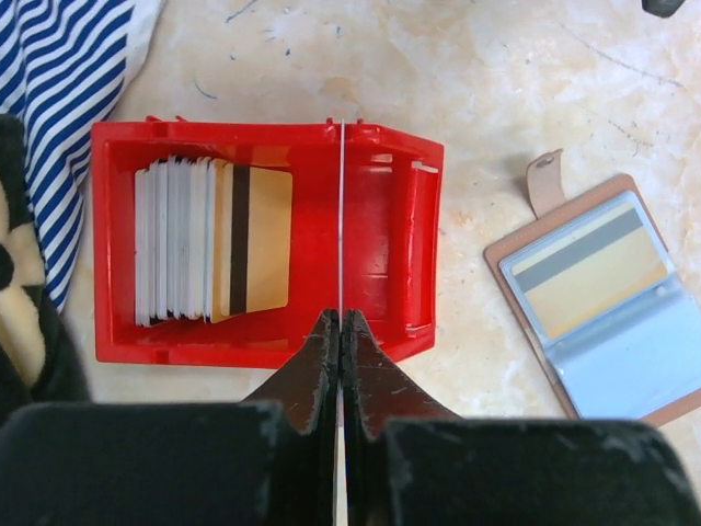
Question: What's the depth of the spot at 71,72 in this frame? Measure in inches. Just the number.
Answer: 10.8

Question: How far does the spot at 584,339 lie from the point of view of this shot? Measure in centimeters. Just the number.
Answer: 30.2

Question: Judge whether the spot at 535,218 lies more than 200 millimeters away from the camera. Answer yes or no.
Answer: yes

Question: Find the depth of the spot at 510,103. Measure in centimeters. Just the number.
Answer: 29.8

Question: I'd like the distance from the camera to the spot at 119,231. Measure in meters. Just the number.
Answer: 0.240

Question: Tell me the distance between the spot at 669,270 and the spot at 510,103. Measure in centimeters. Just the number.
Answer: 14.5

